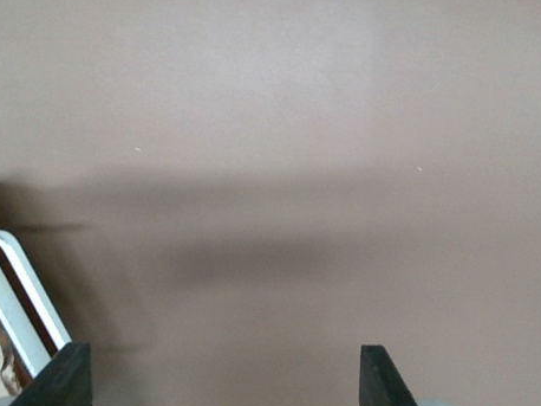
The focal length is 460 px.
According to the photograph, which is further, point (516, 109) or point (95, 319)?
point (95, 319)

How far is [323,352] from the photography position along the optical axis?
1.983 feet

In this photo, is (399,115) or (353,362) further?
(353,362)

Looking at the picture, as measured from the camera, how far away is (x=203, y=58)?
0.515 metres

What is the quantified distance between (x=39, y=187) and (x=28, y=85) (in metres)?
0.121

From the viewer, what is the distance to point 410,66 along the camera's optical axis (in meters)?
0.522

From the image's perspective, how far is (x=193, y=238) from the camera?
565 mm

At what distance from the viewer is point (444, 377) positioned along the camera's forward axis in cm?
61.6

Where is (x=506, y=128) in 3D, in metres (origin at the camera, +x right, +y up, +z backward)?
(0.276, 0.088, -0.541)

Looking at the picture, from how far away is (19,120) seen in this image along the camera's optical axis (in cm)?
52.7

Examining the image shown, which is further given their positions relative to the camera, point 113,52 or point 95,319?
point 95,319

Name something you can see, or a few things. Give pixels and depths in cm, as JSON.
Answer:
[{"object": "handle", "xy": [12, 295], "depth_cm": 38.5}]

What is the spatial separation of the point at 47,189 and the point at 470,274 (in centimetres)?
53.2

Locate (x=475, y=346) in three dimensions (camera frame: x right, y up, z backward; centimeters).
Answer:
(26.4, -18.4, -60.7)

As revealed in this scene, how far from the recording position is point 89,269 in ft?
1.877

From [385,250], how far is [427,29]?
264mm

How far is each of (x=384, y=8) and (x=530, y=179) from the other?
0.269 metres

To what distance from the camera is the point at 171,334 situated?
0.595 m
